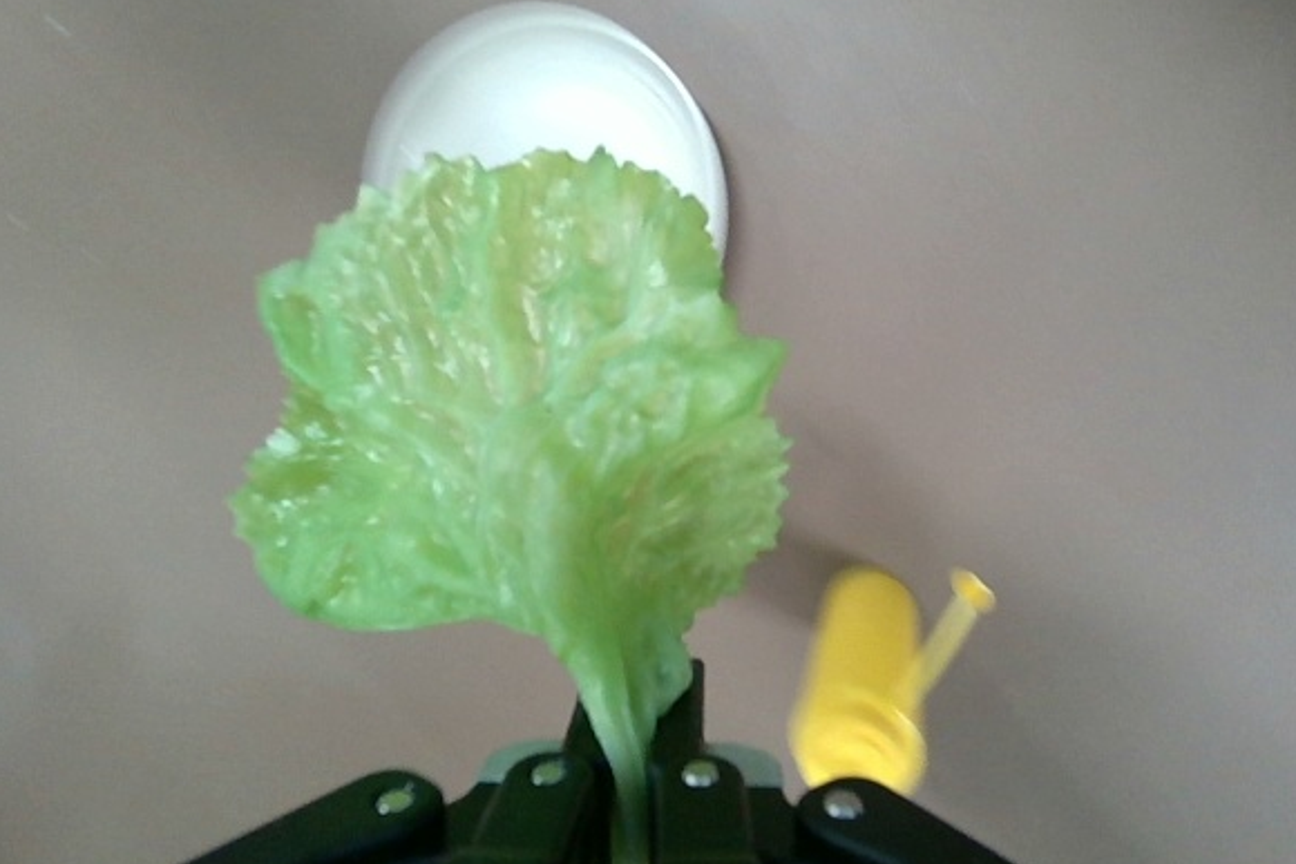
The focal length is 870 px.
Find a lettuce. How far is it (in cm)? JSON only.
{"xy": [526, 438], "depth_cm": 13.8}
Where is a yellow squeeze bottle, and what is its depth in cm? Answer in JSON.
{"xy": [859, 722], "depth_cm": 31.3}
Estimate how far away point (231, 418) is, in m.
0.547
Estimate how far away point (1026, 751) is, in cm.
44.9
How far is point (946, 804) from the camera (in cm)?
46.4
